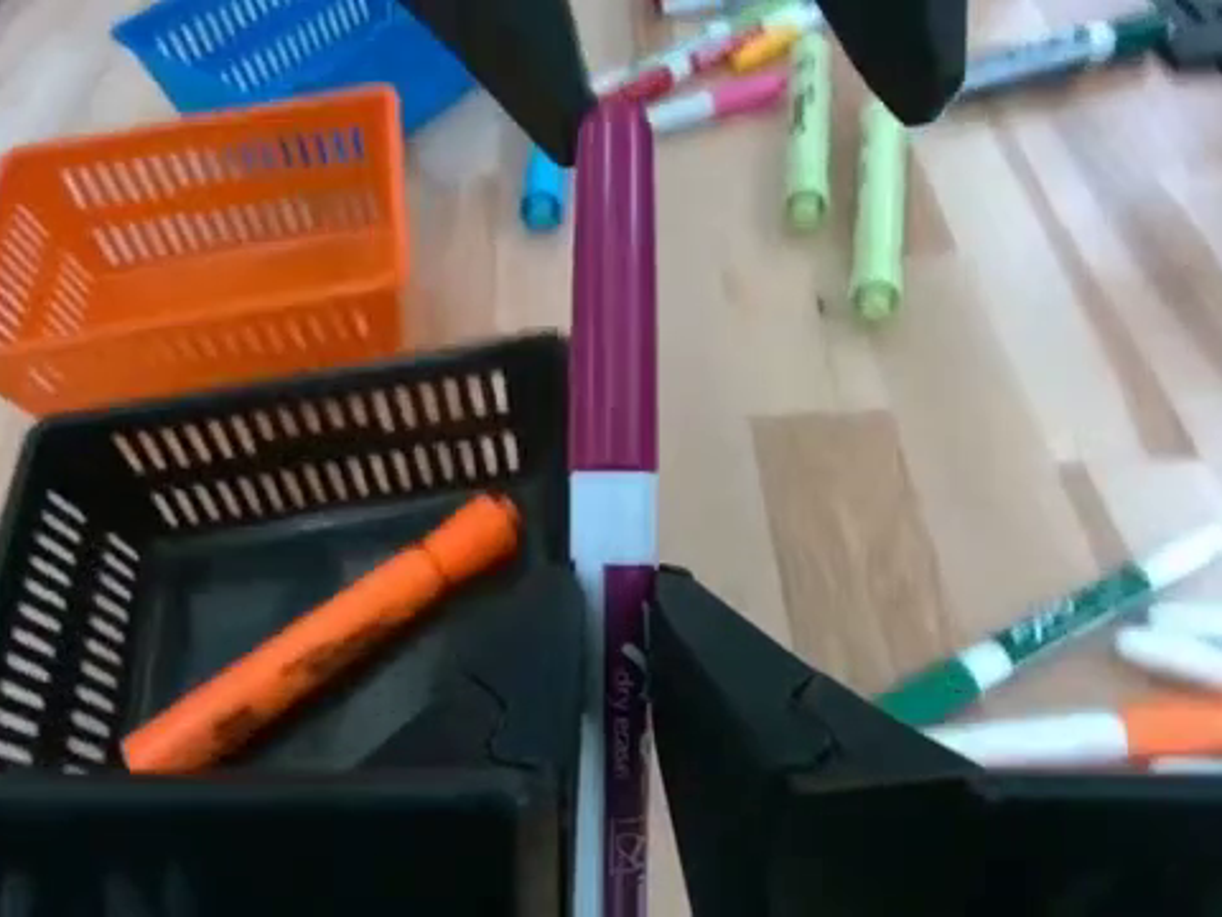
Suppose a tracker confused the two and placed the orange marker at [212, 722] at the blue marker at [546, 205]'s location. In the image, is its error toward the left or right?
right
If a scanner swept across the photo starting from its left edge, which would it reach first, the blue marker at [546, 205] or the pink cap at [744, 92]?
the blue marker
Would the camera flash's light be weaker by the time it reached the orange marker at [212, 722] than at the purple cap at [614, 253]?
yes
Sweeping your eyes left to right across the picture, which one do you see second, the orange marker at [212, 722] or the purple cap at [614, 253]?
the purple cap
